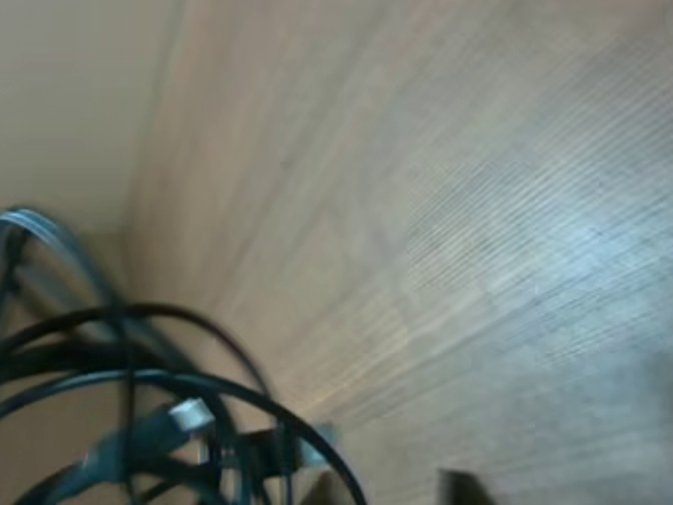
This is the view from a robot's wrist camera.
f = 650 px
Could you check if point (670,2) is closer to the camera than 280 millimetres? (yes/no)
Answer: Yes
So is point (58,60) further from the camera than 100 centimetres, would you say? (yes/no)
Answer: No
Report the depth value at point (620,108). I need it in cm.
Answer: 19.3 centimetres
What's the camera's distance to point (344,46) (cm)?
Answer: 34.3 centimetres
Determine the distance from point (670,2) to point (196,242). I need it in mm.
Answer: 496 millimetres
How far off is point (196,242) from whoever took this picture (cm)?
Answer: 61.5 centimetres
